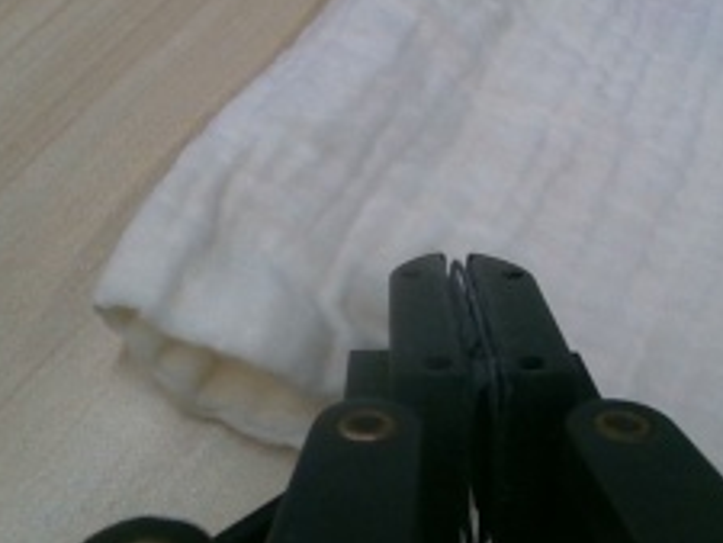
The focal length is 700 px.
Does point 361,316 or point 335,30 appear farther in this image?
point 335,30

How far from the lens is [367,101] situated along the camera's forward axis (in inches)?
5.31

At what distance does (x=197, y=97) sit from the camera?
0.134 m

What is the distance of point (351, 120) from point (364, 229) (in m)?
0.023

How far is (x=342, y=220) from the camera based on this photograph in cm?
12.6

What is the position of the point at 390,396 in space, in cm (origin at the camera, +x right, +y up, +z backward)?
(0.3, -1.4, -7.8)

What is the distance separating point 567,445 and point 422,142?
7.7cm

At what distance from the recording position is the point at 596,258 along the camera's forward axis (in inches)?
5.13

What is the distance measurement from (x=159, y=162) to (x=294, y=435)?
0.055m

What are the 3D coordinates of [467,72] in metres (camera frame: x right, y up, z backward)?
(0.022, 0.041, -0.142)

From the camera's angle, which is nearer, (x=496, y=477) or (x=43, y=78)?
(x=496, y=477)

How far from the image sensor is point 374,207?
12.7 cm

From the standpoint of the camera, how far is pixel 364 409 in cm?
7.3

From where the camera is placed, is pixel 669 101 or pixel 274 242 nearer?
pixel 274 242

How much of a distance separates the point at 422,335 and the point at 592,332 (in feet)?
0.173

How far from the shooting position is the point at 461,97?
13.9 centimetres

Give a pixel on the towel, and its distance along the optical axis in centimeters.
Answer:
[702, 126], 14.6 centimeters

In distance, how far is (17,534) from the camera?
9.8cm
